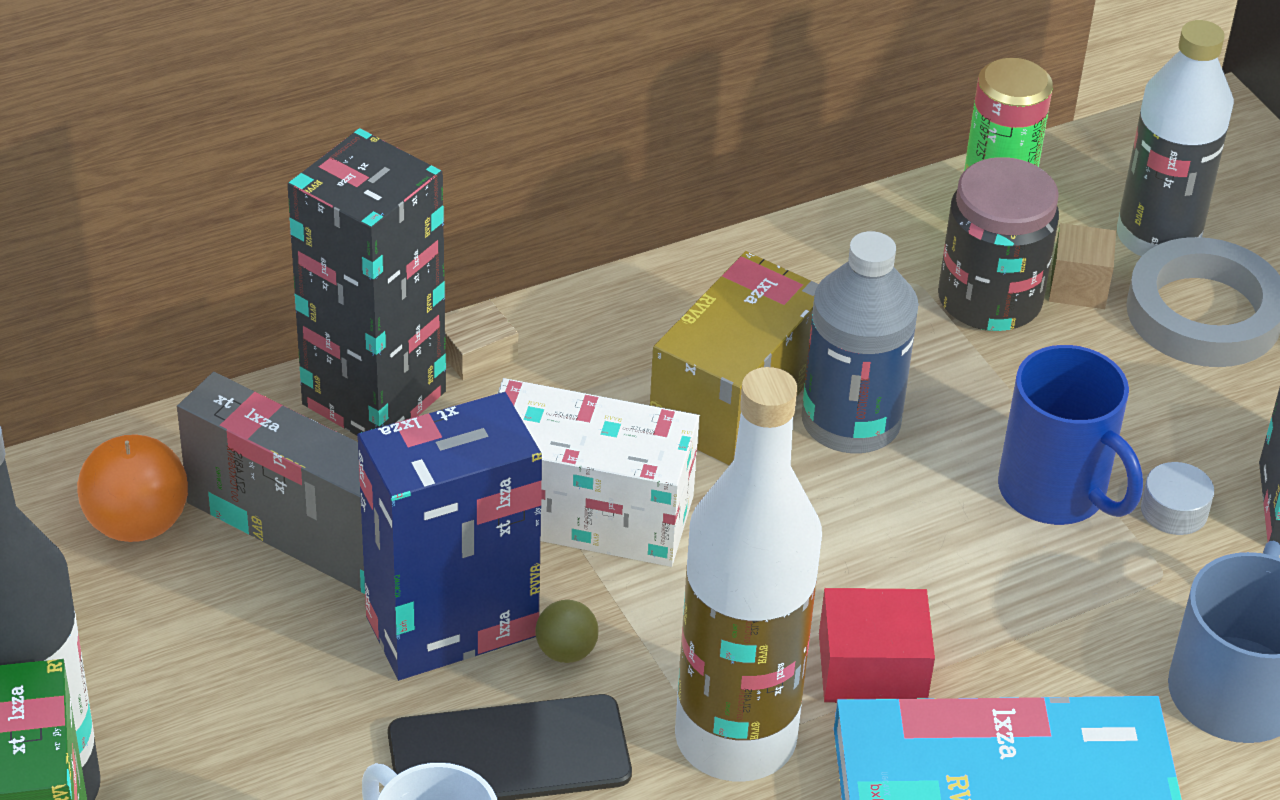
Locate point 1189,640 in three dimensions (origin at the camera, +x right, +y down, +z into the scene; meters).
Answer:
(0.338, 0.148, 1.750)

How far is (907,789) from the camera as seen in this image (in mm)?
1698

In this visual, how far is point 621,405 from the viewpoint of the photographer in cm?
185.0

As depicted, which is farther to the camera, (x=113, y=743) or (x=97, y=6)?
(x=97, y=6)

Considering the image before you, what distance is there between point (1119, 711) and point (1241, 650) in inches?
3.35

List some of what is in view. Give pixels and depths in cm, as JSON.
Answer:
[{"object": "cube", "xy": [1082, 266], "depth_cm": 202.5}, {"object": "box", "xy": [274, 476], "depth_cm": 180.4}]

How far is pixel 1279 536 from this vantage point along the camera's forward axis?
187.9 cm

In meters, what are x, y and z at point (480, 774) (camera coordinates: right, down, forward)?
(-0.097, 0.227, 1.720)

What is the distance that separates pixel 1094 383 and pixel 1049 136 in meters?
0.353

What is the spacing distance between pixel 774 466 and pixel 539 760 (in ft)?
0.907

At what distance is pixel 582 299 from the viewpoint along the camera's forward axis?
6.680 feet

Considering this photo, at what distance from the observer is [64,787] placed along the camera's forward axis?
1.509m

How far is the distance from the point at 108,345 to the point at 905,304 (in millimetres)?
661

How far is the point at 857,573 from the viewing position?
185.9 cm

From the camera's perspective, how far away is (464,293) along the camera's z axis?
232.3 centimetres

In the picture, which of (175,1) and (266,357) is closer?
(175,1)

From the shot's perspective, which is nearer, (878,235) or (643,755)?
(643,755)

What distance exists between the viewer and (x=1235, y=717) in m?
1.755
